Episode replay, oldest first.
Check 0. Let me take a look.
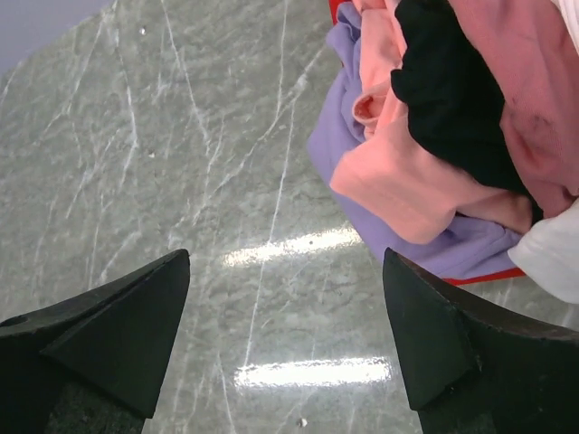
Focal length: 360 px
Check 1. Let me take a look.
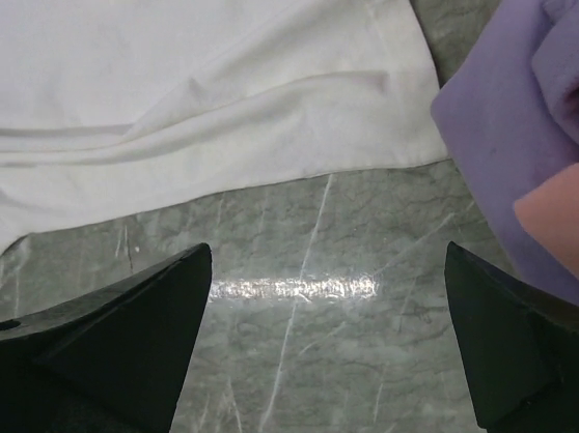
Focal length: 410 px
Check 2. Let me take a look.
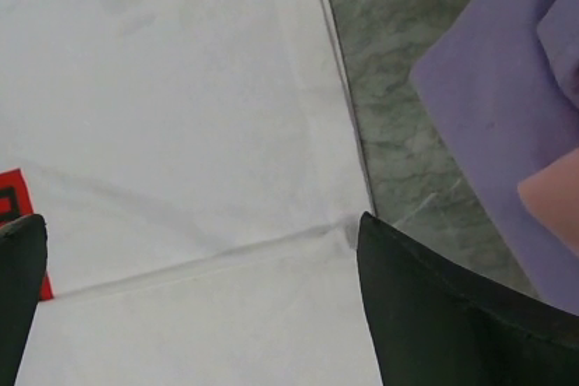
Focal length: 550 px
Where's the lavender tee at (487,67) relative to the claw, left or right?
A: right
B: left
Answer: A
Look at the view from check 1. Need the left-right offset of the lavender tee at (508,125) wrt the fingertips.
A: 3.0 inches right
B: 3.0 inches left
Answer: A
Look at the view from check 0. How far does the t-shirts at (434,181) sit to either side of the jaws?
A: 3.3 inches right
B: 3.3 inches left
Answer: A
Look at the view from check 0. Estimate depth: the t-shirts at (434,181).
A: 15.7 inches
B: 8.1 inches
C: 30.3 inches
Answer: B
